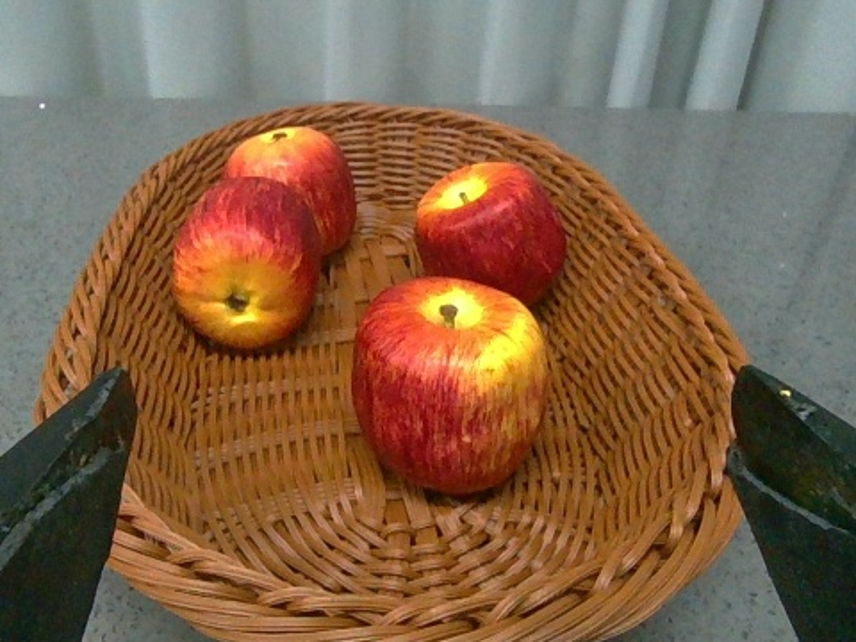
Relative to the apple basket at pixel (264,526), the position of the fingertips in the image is higher.
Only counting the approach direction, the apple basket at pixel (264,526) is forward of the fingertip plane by 3in.
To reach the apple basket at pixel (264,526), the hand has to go left.
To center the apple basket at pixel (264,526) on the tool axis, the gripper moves 2in to the left and 5in down.
